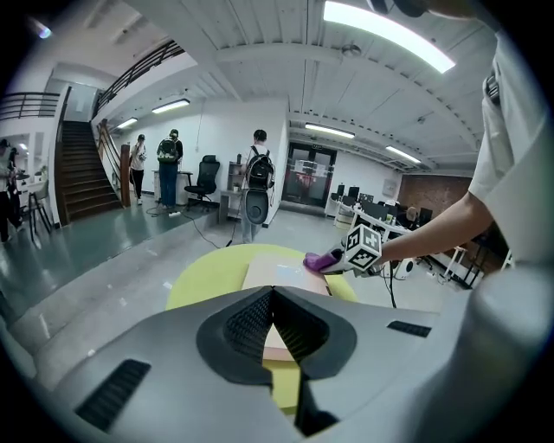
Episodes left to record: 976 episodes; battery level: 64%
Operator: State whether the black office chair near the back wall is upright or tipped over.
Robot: The black office chair is upright.
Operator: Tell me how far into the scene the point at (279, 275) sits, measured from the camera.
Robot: 1.2 feet
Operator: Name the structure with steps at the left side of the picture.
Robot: a staircase
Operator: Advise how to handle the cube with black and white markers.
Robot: Avoid covering or scratching its printed faces, so the markers stay readable.
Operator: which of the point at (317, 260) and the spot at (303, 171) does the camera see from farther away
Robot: The spot at (303, 171)
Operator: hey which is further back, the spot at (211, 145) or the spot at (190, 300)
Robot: The spot at (211, 145)
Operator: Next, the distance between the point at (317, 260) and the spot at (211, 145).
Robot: 9.9 feet
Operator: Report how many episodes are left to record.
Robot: 976 episodes
